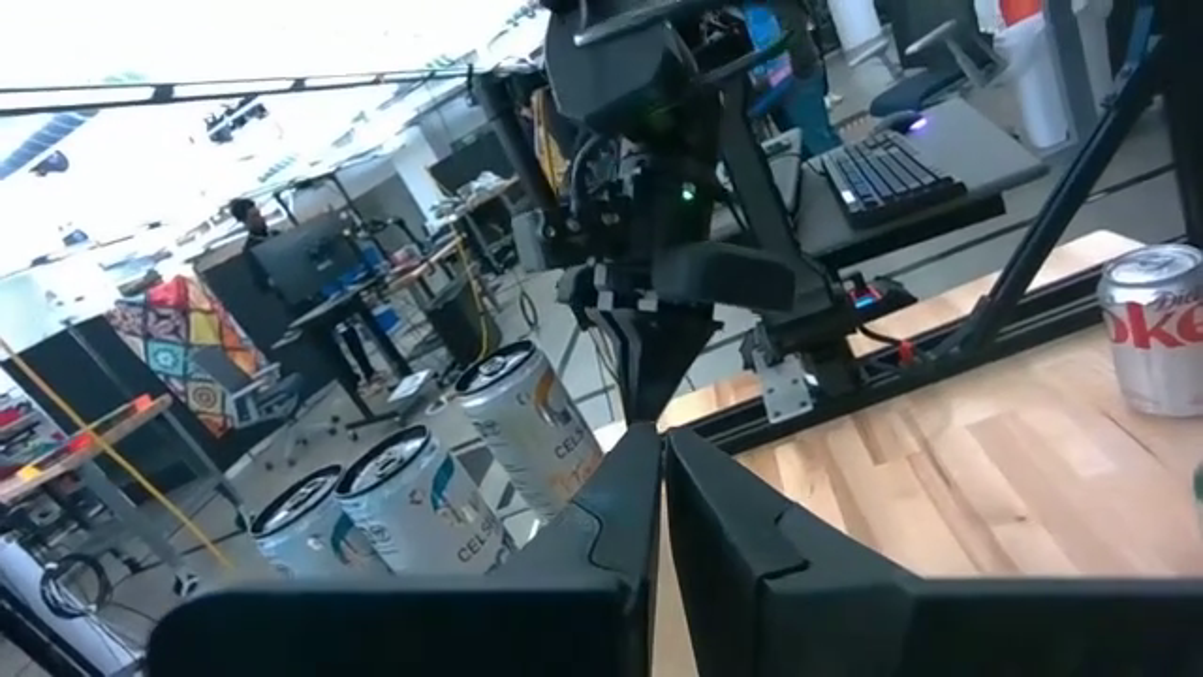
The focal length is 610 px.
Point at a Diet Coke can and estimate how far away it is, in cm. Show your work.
Pixel: (1156, 324)
Endpoints: (1149, 245), (1149, 414)
Size in the image = 414 - 245 = 169 px
Actual size: about 13.0 cm
Distance from the camera = focal length * actual size / size in the image = 610 * 13.0 / 169 = 46.9 cm
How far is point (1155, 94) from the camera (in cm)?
53.1
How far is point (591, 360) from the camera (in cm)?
344.5
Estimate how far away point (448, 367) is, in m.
4.35
